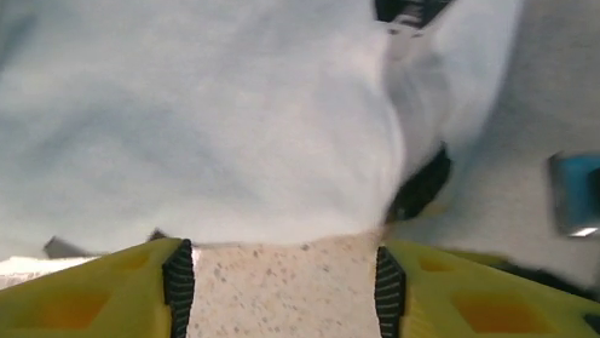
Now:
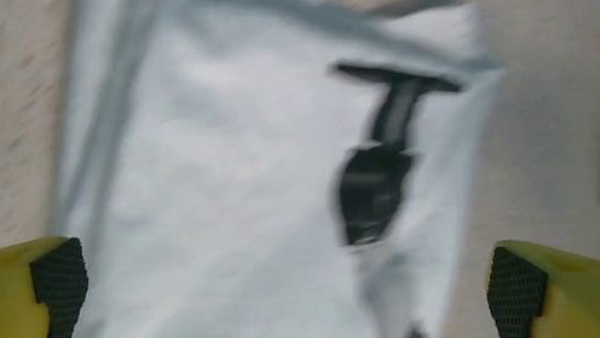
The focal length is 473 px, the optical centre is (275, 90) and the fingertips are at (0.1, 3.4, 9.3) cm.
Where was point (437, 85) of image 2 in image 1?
out of view
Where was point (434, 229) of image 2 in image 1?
[480, 32]
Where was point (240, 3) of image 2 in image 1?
out of view
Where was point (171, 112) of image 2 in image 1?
out of view
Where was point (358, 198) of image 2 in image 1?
out of view
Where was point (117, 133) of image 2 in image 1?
out of view
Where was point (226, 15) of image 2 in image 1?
out of view
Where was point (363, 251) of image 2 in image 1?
[396, 32]
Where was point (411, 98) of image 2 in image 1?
out of view
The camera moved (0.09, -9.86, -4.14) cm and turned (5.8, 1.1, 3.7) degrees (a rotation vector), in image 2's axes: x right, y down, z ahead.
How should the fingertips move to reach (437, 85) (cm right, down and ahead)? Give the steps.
Match in image 1: out of view, so can't triangulate
Depth ≈ 28.6 cm
Right of the camera = (x − centre x) × depth ÷ focal length = (437 − 275) × 28.6 ÷ 473 = 9.8 cm
Down from the camera = (y − centre y) × depth ÷ focal length = (85 − 90) × 28.6 ÷ 473 = -0.3 cm
Offset = (right, down, depth) − fingertips = (9.8, -0.3, 28.6) − (0.1, 3.4, 9.3) = (9.7, -3.7, 19.3) cm
Between the fingers? no
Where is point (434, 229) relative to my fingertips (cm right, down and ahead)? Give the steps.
Match in image 1: (480, 32)
Lens distortion: small
With the camera's turn undone = (480, 32) rotated by (-5.8, -1.1, -3.7) degrees = (465, 68)
Disparity in y = 68 − 229 = -161 px
Pixels from centre = 68 − 90 = -22 px
Depth = (focal length × move down − pixels from centre × move ahead) ÷ disparity = (473 × (-9.86) − (-22) × (-4.14)) ÷ (-161) = (-4663.78 − 91.08) ÷ (-161) = -4754.86 ÷ (-161) = 29.5 cm
Right of the camera ≈ 10.0 cm
Down from the camera ≈ 8.8 cm
Offset = (right, down, depth) − fingertips = (10.0, 8.8, 29.5) − (0.1, 3.4, 9.3) = (9.9, 5.4, 20.2) cm
Between the fingers? no
